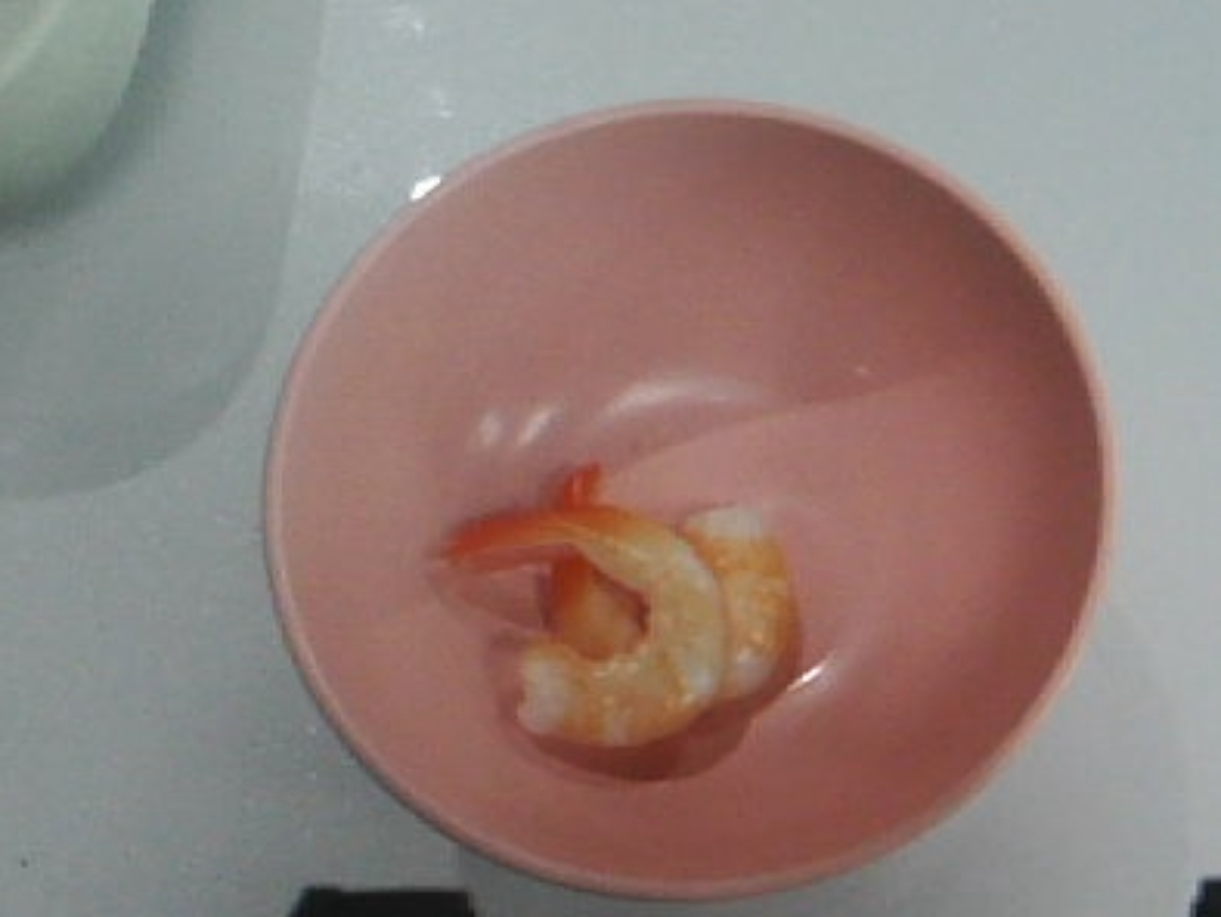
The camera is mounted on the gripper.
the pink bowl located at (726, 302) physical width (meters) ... 0.14
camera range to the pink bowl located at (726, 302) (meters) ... 0.29
